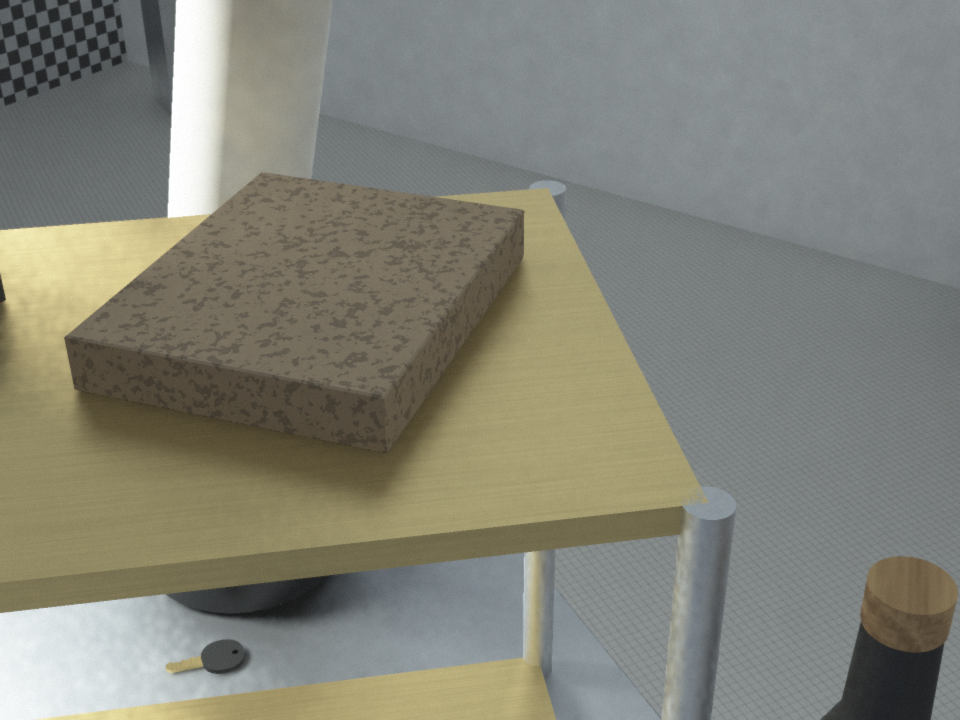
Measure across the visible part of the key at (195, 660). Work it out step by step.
True size ≈ 4.9 cm
Edge pixels: (165, 666), (243, 653)
Size in pixels = √((243 - 165)² + (666 - 653)²) = 79 px
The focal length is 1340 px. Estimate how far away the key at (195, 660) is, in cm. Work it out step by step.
Distance = focal length · true size / size in pixels = 1340 · 4.9 / 79 = 83.1 cm
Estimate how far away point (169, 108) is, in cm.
404.2
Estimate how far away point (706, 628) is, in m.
0.468
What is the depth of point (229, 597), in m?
0.874
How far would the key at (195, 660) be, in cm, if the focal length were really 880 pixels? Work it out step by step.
Distance = focal length · true size / size in pixels = 880 · 4.9 / 79 = 54.6 cm
